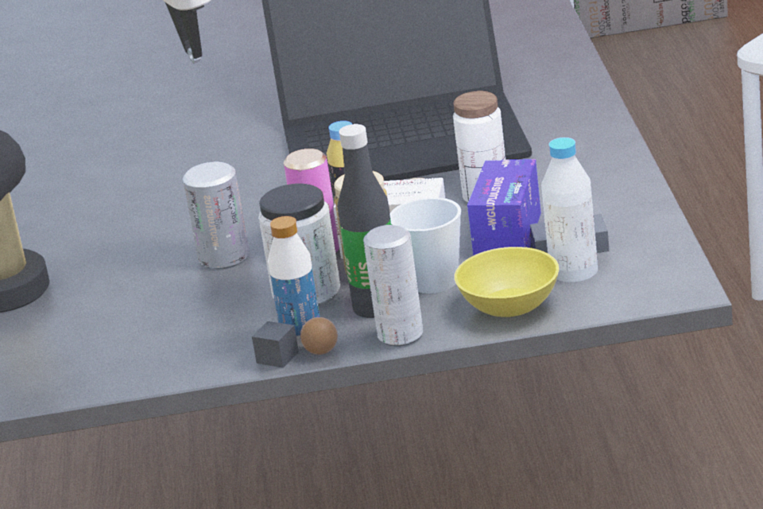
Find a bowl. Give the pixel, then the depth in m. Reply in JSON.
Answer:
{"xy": [507, 280], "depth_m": 2.422}

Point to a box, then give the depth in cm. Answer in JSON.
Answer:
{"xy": [504, 205], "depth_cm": 245.6}

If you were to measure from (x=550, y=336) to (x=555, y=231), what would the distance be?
14.1 centimetres

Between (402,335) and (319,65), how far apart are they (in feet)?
2.241

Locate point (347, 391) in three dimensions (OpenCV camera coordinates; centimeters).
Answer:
(-5.7, 23.2, 344.6)

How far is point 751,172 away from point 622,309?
1.153m

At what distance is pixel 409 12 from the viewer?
290.2cm

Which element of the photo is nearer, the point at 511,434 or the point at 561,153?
the point at 561,153

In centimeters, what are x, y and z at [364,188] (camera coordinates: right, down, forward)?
(-2.0, -7.5, 233.8)

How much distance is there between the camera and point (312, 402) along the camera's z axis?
135.07 inches

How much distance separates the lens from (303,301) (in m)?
2.342

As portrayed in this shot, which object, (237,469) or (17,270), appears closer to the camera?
(17,270)

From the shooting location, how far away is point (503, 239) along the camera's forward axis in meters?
2.479

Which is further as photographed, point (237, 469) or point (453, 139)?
point (237, 469)

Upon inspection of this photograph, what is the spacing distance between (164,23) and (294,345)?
3.812ft

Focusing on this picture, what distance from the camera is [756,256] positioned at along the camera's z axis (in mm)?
3505

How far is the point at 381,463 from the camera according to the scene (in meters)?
3.241

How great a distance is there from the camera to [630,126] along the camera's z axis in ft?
9.143

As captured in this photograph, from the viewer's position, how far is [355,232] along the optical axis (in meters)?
2.355
